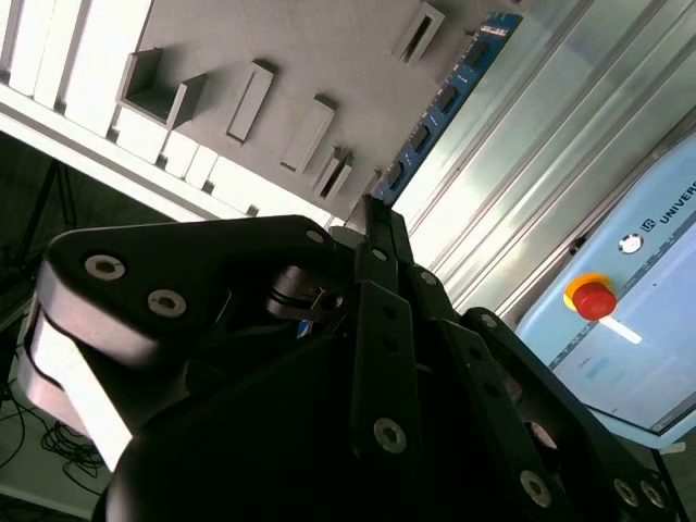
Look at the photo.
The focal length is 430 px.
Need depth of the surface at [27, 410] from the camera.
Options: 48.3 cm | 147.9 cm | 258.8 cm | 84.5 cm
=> 147.9 cm
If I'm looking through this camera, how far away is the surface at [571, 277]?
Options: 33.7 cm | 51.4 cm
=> 33.7 cm
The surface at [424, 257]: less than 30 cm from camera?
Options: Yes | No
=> No
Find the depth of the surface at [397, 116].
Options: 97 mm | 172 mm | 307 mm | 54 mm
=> 307 mm
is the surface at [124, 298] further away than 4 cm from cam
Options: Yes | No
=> Yes
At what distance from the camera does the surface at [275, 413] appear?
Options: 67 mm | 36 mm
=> 67 mm
